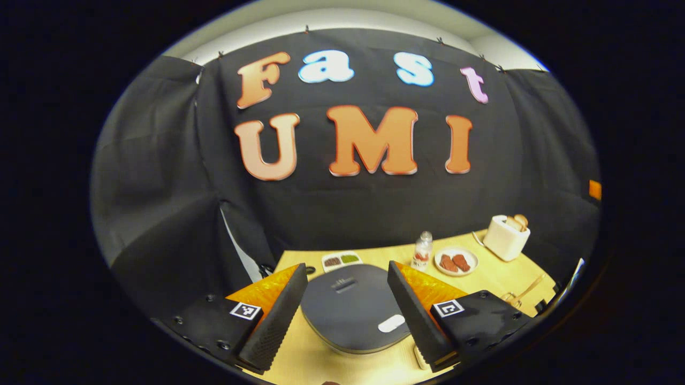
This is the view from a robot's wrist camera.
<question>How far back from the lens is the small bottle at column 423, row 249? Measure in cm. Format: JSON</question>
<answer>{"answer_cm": 49.0}</answer>
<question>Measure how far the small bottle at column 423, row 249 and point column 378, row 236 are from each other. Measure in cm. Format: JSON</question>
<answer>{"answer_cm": 30.6}</answer>
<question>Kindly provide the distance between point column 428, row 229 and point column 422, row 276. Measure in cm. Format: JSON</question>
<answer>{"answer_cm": 76.5}</answer>
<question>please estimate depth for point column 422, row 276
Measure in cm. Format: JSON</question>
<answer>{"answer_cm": 11.0}</answer>
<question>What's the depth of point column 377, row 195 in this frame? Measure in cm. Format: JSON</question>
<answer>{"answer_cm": 70.9}</answer>
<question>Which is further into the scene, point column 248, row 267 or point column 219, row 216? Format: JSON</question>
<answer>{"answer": "point column 248, row 267"}</answer>
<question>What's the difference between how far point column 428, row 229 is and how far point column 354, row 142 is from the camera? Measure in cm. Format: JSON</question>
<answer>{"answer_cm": 14.0}</answer>
